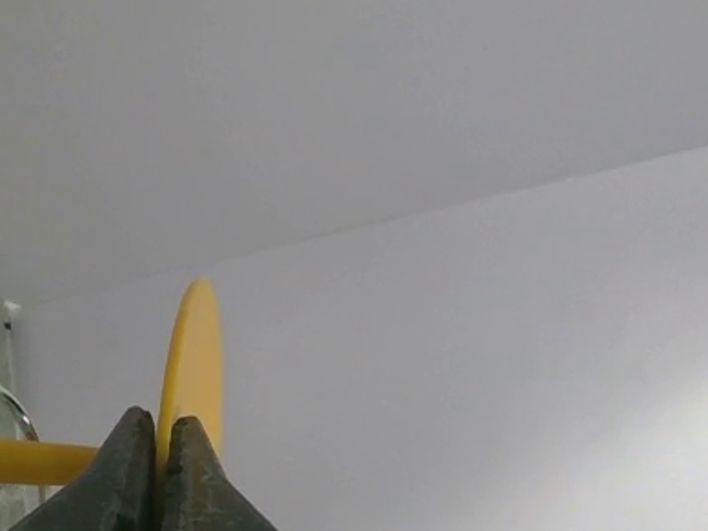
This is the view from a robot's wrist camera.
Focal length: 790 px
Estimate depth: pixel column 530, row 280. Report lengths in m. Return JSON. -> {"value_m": 0.816}
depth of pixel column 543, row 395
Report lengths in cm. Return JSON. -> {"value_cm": 79.0}
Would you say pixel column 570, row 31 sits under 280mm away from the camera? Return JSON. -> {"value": false}
